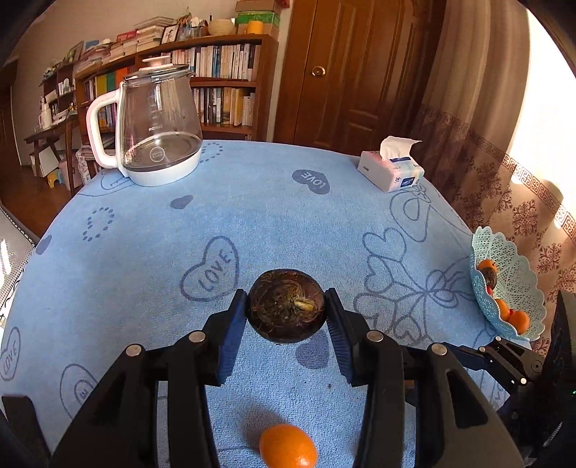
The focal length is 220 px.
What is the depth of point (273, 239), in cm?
26.0
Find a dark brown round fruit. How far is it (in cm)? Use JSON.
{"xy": [287, 311], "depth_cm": 10.3}
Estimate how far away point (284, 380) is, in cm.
15.2
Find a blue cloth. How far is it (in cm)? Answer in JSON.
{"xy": [133, 264], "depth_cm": 19.9}
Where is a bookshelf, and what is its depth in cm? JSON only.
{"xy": [261, 86], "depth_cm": 92.8}
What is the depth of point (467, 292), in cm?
23.7
